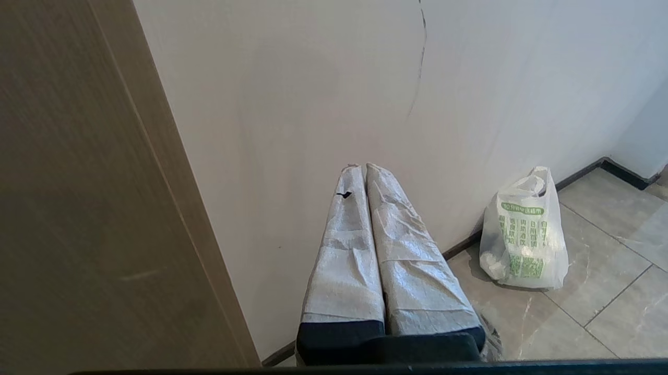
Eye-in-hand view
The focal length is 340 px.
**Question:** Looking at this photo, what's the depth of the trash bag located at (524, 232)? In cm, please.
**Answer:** Maybe 97.9 centimeters.

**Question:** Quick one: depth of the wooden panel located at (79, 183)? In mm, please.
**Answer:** 173 millimeters or so.

